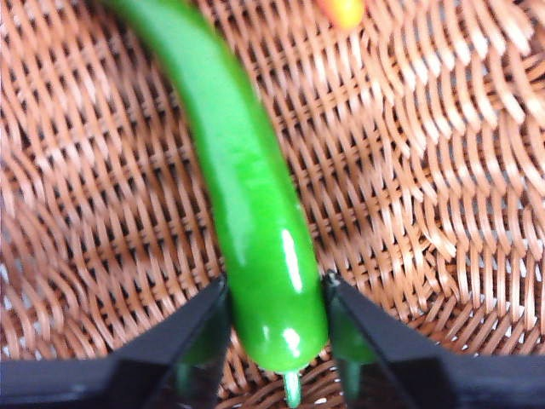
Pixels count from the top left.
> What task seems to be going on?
The gripper seems to be picking up or placing a green pepper on a woven wicker surface.
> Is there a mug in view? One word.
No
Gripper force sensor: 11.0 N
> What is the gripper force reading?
The gripper force reading is 11.0 N.
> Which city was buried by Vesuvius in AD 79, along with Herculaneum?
Pompeii was buried by the eruption of Vesuvius in AD 79.
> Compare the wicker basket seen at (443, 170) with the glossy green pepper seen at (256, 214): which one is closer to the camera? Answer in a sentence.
The nearer one is the glossy green pepper.
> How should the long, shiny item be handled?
Grip gently to avoid crushing it.
